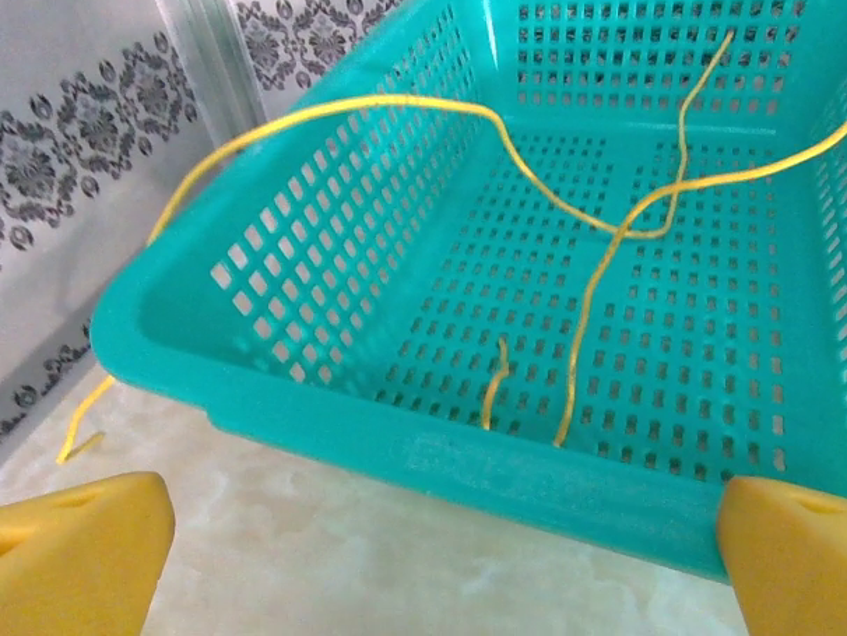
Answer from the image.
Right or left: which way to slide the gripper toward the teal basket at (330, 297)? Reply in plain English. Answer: Looks like left.
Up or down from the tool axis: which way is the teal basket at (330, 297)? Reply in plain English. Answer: It's down in the gripper's frame.
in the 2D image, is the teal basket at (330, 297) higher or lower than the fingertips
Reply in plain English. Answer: In the 2D image, the teal basket at (330, 297) appears higher than the fingertips.
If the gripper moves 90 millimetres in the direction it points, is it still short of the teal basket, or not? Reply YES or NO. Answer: YES
